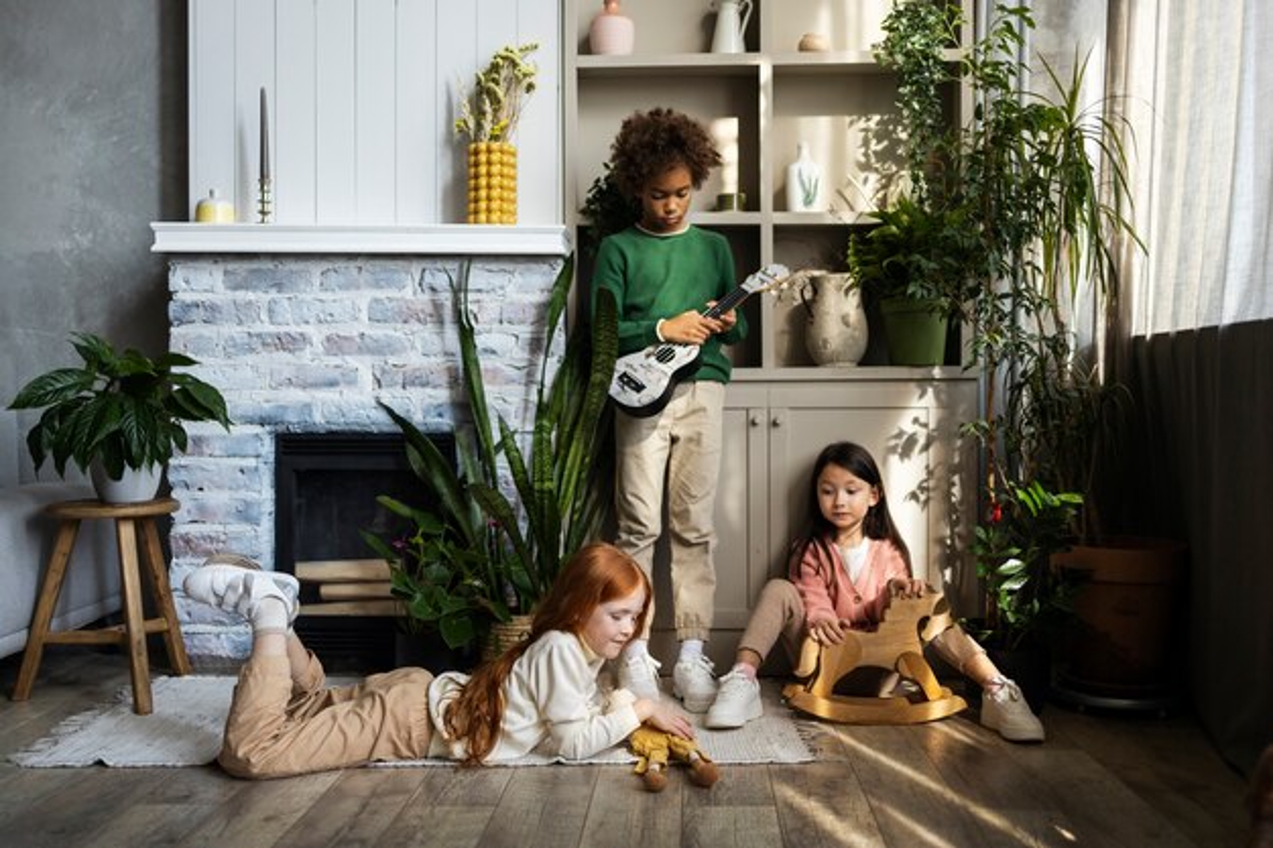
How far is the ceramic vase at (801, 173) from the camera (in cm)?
381.2
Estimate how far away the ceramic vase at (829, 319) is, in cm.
370.7
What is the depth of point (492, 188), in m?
3.63
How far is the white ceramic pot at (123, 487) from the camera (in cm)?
323.0
